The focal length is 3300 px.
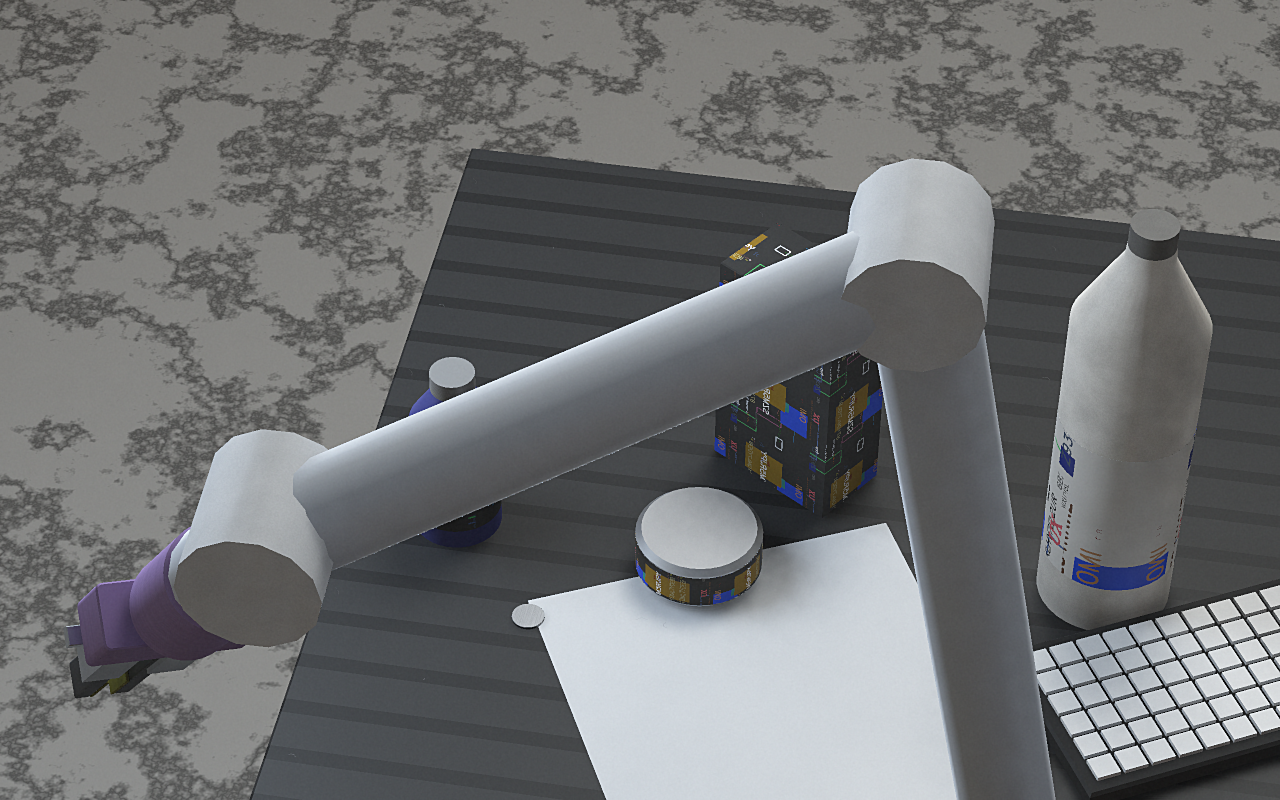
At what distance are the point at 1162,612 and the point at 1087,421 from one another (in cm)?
17.6

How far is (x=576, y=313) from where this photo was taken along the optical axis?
2.395 metres

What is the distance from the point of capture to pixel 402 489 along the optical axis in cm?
137.1

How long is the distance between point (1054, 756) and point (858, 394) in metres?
0.279

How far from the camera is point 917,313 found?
4.537 ft

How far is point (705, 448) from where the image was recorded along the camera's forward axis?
7.516 feet

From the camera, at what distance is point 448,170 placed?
395.6 centimetres

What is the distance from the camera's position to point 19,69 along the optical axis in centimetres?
409.8

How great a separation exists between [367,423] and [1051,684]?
5.347 ft

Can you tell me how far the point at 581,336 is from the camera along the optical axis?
237.6 cm

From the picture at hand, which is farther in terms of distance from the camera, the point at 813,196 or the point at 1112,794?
the point at 813,196

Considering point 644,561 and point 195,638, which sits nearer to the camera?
point 195,638

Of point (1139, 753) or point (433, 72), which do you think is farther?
point (433, 72)

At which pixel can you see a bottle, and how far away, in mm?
(1124, 433), 2044 mm

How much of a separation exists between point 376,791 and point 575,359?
73.6cm

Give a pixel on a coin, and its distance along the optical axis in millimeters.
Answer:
(528, 616), 2168 millimeters

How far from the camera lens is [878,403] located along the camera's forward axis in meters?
2.222

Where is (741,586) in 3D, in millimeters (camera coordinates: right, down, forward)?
(67, 123, 2175)

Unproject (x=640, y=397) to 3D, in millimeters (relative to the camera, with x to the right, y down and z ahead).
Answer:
(0, -1, 1378)
